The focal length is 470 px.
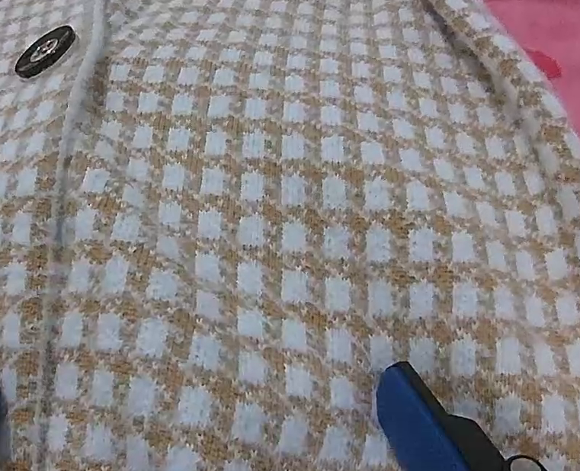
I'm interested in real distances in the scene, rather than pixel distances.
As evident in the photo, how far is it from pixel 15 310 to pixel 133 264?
32 millimetres

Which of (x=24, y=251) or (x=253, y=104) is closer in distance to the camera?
(x=24, y=251)

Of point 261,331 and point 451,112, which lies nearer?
point 261,331

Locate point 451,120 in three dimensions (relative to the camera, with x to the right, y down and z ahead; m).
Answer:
(0.054, -0.037, 0.143)

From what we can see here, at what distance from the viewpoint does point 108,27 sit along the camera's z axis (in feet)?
0.532

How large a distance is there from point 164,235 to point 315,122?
55mm

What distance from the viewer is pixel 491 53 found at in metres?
0.139

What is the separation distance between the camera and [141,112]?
13.5 cm

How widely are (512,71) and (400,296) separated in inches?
3.33

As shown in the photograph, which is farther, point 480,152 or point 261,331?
point 480,152

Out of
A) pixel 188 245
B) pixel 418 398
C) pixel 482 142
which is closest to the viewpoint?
pixel 418 398

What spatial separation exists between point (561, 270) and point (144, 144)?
0.410 ft

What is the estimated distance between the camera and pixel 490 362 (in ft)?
0.331

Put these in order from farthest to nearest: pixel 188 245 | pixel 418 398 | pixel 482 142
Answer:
pixel 482 142 > pixel 188 245 > pixel 418 398

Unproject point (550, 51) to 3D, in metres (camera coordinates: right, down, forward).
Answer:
(0.125, -0.082, 0.181)

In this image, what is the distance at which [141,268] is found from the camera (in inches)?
4.29

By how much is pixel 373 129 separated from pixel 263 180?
1.48 inches

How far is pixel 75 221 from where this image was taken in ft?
0.366

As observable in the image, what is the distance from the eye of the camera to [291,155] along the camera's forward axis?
0.424 ft

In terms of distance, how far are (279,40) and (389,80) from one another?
0.137ft

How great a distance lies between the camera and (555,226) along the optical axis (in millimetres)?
122

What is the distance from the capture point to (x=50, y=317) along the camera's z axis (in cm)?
10.0

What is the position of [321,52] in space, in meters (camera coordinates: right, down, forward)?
(0.013, -0.063, 0.155)
